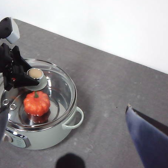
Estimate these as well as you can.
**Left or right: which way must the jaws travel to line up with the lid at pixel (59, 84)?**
left

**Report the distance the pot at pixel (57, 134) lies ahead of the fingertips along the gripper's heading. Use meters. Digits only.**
0.26

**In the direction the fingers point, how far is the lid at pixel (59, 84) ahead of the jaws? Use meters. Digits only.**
0.40

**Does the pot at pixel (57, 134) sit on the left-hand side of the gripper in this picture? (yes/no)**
Yes.

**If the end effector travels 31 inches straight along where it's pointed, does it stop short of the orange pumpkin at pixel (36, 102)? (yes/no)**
No.

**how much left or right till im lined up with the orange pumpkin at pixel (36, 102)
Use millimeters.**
left by 91

